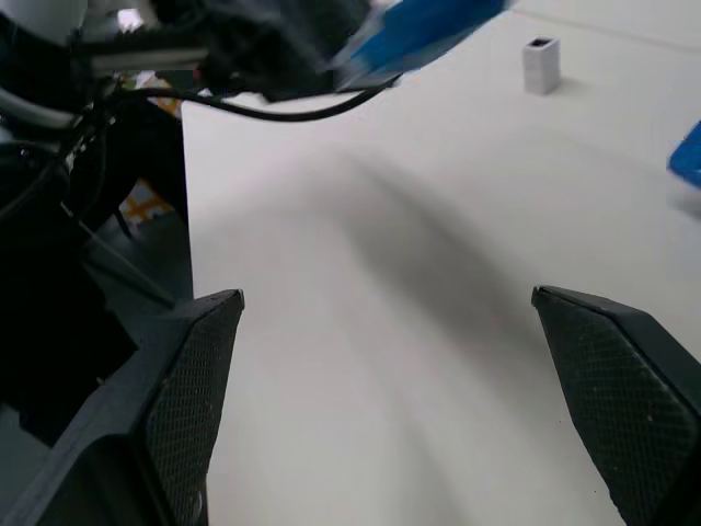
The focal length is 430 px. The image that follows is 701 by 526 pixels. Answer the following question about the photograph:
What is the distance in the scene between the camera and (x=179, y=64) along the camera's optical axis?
143 mm

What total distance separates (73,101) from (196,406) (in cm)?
24.9

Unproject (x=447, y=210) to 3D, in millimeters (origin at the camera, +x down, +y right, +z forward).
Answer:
(-34, 66, 279)

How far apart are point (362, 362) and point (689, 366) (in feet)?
0.55

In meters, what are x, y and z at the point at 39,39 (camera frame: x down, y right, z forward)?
(-0.113, -0.154, 0.216)

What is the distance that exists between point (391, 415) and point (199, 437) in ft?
0.46

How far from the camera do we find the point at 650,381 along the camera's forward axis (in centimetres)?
6.4

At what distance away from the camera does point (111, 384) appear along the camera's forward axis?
0.06 metres

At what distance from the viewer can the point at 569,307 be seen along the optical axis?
0.09m

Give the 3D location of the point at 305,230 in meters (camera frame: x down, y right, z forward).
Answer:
(-0.024, -0.029, 0.322)

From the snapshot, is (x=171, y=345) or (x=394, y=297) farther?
(x=394, y=297)

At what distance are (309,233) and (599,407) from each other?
0.26m

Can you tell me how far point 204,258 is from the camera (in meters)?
0.34

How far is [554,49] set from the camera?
0.31 metres

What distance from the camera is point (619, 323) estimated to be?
7.3 cm

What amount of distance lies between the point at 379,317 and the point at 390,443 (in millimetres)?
70

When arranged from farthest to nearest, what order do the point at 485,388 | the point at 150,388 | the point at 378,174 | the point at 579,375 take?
the point at 378,174, the point at 485,388, the point at 579,375, the point at 150,388

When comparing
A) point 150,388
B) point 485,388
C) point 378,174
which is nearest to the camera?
point 150,388

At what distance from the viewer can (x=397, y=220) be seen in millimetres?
291

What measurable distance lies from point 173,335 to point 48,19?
22.3 cm

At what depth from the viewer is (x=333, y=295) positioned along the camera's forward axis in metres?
0.27

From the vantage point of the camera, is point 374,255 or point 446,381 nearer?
point 446,381

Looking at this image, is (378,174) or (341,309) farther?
(378,174)
